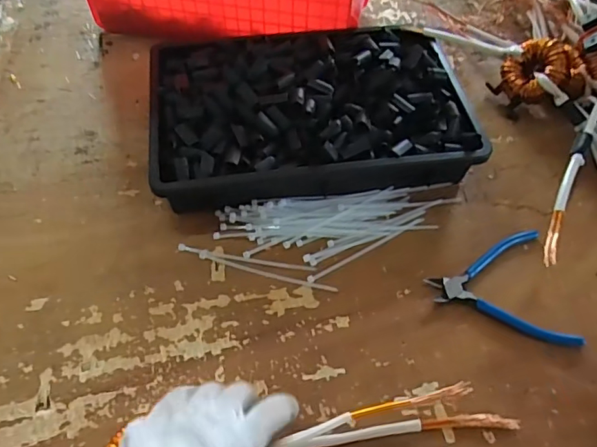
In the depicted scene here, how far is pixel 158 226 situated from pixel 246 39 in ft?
0.87

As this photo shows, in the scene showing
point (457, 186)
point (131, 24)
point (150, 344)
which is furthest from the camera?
point (131, 24)

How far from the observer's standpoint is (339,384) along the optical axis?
1.476 ft

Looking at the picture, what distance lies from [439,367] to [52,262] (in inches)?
15.85

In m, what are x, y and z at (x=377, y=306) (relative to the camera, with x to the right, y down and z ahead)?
(0.079, 0.084, 0.494)

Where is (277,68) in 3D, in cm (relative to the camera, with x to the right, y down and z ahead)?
(-2.6, -18.8, 58.9)

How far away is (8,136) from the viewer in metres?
0.61

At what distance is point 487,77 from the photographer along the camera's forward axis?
0.69 meters

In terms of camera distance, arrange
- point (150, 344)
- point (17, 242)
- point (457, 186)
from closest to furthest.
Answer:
point (150, 344)
point (17, 242)
point (457, 186)

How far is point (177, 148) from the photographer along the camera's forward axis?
520mm

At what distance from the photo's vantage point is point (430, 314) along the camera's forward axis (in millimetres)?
488

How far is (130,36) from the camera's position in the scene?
72.8 centimetres

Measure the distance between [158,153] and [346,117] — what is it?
21.1 centimetres

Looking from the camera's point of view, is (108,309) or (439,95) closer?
(108,309)

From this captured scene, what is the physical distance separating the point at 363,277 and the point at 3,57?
0.60 metres

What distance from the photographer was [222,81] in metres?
0.57

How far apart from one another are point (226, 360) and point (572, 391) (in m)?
0.32

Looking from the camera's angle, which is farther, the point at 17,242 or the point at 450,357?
the point at 17,242

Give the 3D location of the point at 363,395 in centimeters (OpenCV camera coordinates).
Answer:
(5.9, 15.6, 44.5)

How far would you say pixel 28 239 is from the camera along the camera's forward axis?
0.52 metres

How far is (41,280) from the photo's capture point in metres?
0.49

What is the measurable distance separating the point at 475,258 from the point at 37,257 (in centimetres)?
46.3
